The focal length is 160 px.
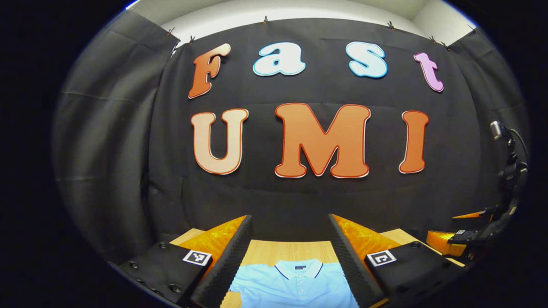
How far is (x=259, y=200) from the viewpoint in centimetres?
65.6

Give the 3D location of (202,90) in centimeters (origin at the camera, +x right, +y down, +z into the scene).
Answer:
(-39.7, -37.8, 74.4)

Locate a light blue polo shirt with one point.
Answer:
[295, 292]

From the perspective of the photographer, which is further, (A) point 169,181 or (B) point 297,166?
(A) point 169,181

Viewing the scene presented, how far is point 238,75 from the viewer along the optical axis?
2.256ft

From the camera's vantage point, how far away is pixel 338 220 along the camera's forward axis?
13.3 centimetres

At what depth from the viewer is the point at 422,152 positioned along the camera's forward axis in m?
0.44

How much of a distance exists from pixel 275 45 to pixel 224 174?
767mm

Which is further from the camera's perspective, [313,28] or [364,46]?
[313,28]

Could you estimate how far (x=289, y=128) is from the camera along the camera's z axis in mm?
604

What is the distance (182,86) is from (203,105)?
10.70 inches

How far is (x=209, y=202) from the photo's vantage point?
2.409 feet

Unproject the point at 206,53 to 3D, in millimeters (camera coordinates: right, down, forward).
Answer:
(-444, -691, 745)

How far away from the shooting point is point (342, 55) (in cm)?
54.1

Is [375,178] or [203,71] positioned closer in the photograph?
[375,178]

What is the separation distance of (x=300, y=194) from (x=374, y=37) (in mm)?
954

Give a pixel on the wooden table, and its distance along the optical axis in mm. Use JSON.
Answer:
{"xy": [290, 251], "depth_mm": 576}

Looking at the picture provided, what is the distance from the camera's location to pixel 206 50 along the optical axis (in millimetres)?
768

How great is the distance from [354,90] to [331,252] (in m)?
0.77
